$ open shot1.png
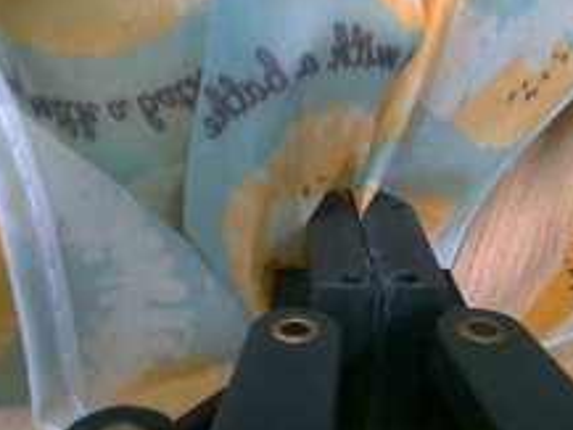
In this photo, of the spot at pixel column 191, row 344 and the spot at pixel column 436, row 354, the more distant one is the spot at pixel column 191, row 344.
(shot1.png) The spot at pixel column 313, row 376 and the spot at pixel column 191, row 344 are 3.8 cm apart.
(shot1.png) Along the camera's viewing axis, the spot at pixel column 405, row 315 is 7.8 cm out.
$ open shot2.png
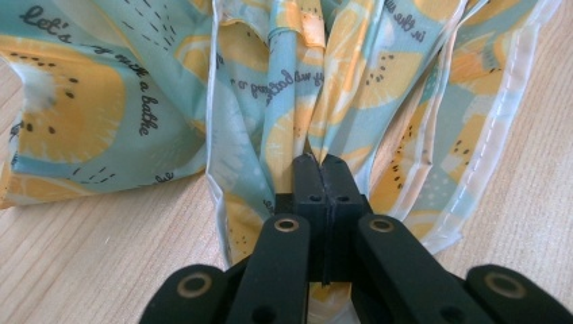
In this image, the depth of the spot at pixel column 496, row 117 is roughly 12.1 cm.
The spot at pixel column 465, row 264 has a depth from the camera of 10.6 cm.
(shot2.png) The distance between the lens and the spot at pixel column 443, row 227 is 10.6 cm.
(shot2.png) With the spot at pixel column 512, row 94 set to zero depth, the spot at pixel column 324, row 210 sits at -4.6 cm.
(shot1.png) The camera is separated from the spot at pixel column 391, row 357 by 7.9 cm.
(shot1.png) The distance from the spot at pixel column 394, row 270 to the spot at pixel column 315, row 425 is 3.1 cm.
